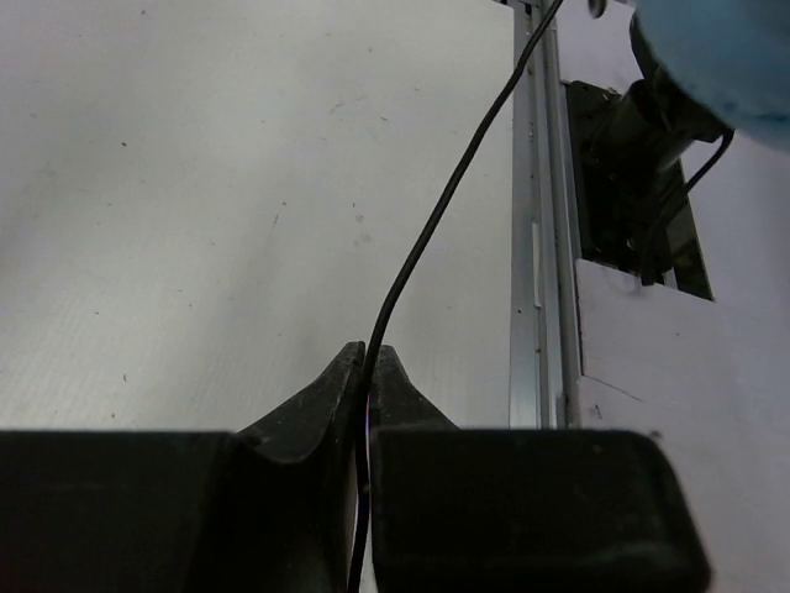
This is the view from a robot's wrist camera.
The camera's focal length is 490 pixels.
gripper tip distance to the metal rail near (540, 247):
23.1 cm
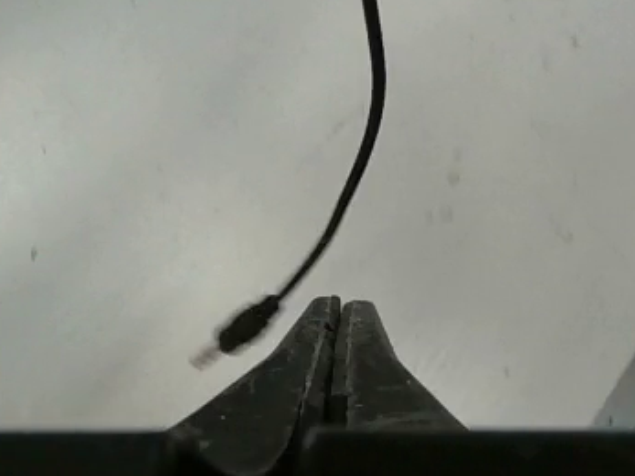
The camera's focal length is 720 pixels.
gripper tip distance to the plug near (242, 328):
11.8 cm
